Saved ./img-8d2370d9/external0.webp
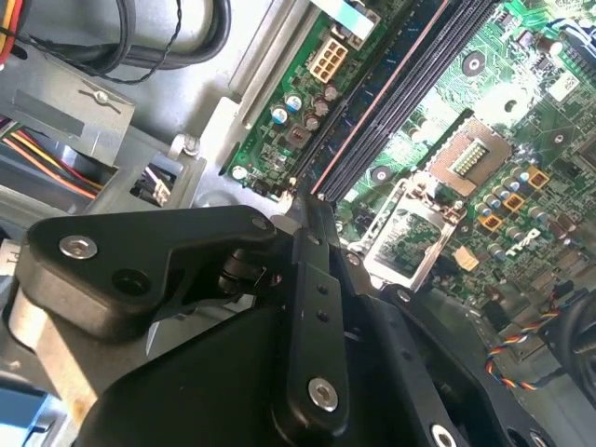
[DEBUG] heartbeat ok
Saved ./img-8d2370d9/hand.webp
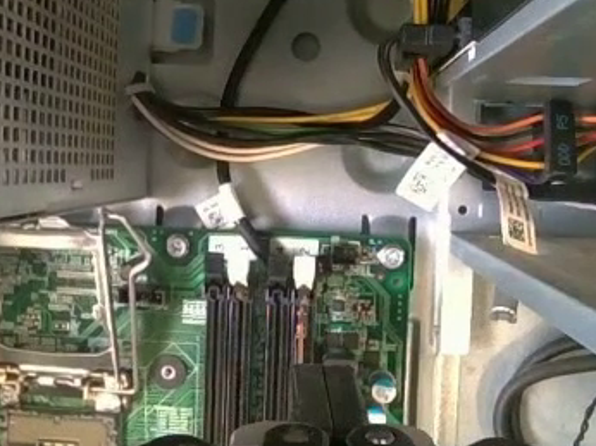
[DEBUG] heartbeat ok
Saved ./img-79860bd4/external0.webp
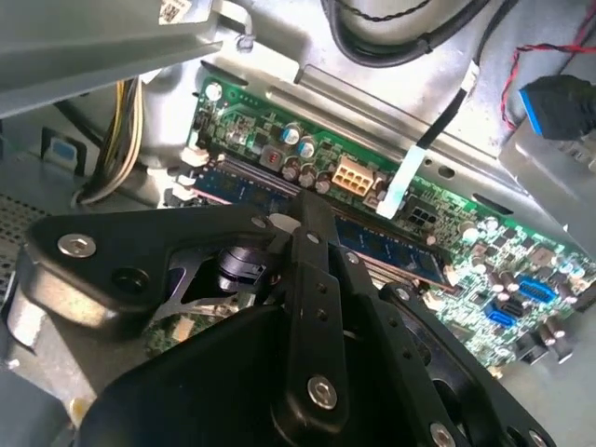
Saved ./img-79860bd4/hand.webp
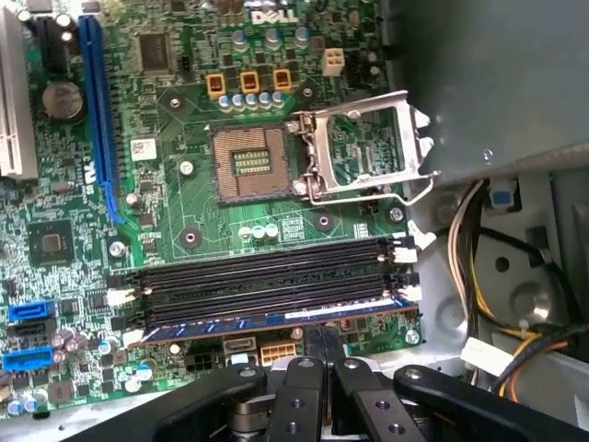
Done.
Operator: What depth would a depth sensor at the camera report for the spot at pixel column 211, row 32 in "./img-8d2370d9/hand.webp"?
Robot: The depth is 234mm.
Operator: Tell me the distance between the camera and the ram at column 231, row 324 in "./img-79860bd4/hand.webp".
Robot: Roughly 184mm from the viewpoint.
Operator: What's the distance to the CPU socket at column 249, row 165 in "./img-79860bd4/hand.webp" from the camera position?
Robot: Roughly 204mm.
